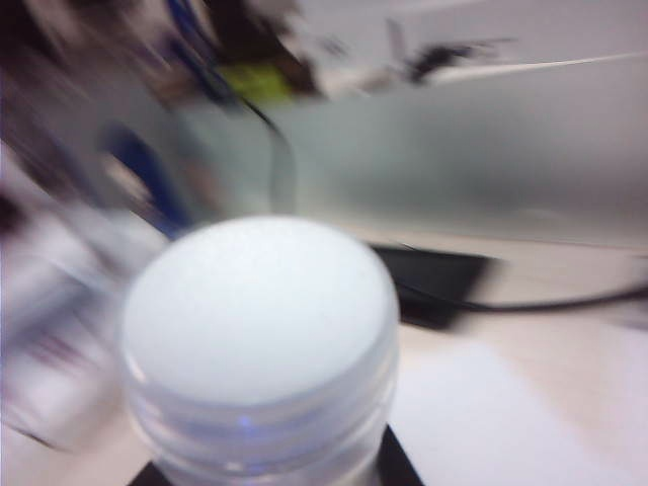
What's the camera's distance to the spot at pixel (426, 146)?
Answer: Its depth is about 18.7 inches.
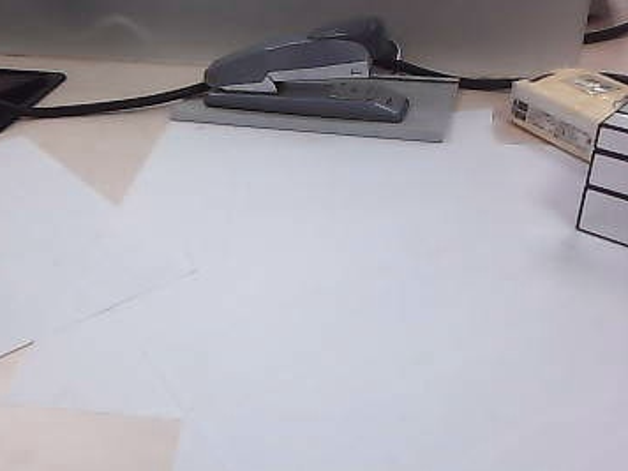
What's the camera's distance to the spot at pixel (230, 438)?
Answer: Its depth is about 11.5 inches.
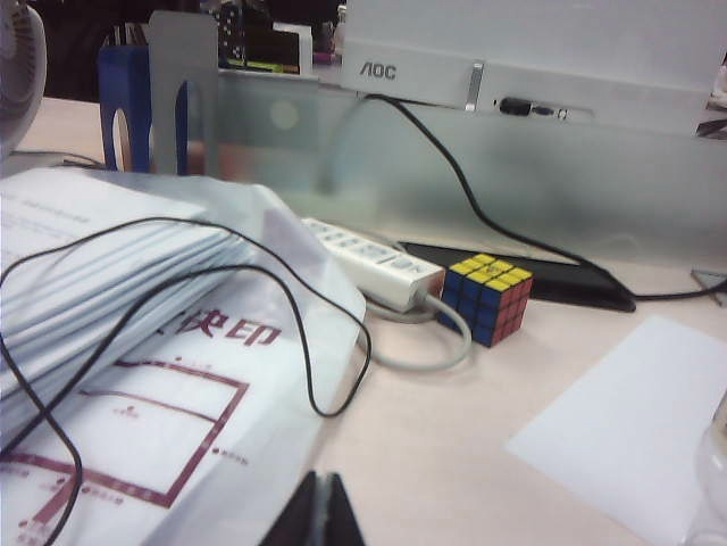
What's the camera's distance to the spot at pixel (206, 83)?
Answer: Its depth is about 23.3 inches.
